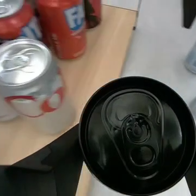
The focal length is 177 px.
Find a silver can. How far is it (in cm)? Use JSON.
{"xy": [24, 81], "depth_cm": 14.9}
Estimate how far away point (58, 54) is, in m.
0.30
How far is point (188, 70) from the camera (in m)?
0.37
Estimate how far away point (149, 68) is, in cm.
37.1
